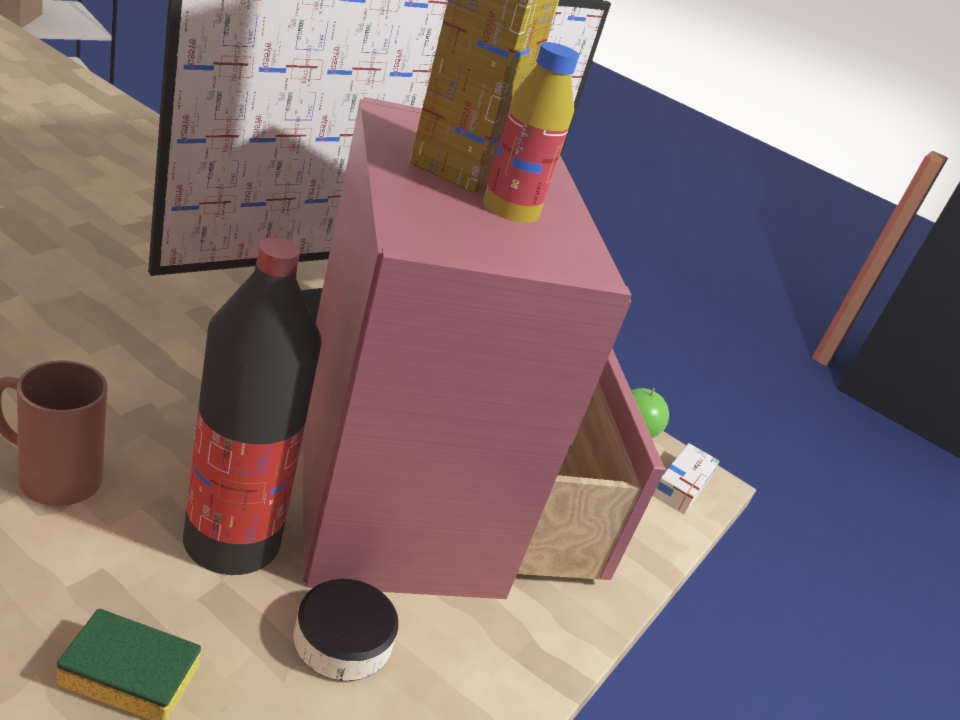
(1) Width across the bottle at (533,136), please. No need to be exact.
Solution: ~46 mm
(2) Width across the can at (345,629), please. No need to be exact.
Solution: ~83 mm
(3) What's the physical length of the bottle at (533,136)? No need to be exact.
Solution: ~138 mm
